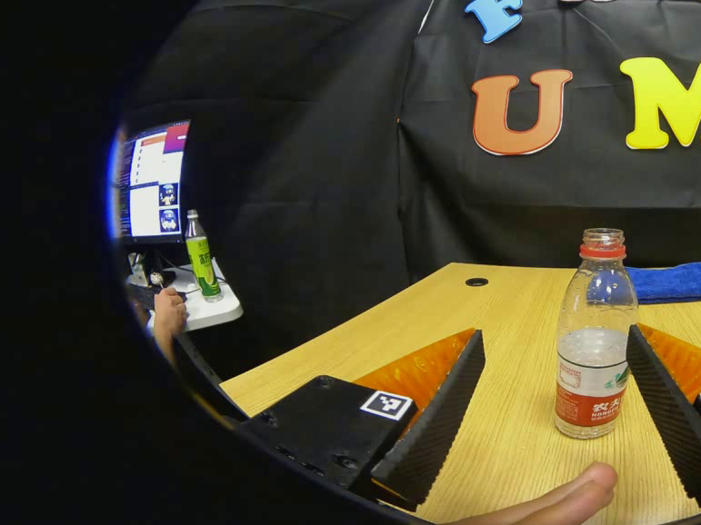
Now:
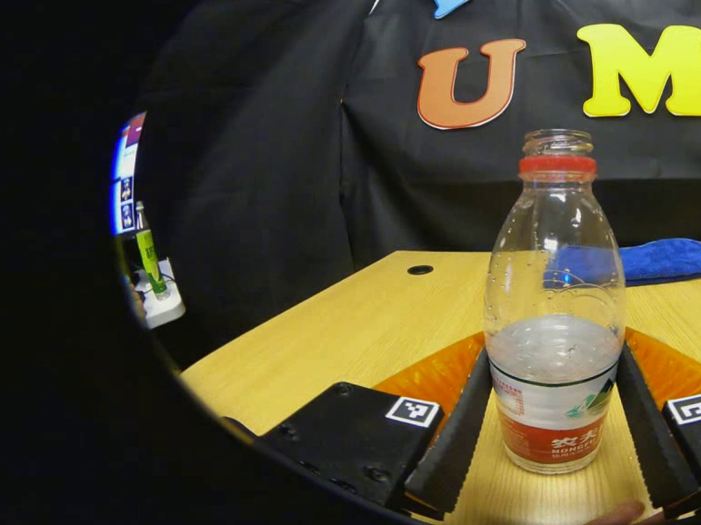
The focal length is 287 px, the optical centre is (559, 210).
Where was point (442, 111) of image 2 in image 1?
[497, 137]
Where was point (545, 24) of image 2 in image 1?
[589, 55]
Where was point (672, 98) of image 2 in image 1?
out of view
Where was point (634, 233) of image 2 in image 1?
[668, 255]
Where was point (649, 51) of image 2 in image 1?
[687, 85]
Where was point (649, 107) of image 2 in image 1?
[686, 141]
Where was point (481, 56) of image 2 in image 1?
[531, 86]
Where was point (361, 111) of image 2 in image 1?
[418, 132]
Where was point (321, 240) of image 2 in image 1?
[378, 249]
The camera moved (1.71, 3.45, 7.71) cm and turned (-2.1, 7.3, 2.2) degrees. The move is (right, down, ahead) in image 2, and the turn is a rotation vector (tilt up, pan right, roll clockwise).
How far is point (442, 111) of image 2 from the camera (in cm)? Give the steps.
In image 1: (497, 137)
Lens distortion: too large to triangulate
Estimated depth ≈ 61.6 cm
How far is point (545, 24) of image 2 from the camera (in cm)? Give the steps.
In image 1: (589, 55)
Lens distortion: too large to triangulate
Estimated depth ≈ 60.2 cm
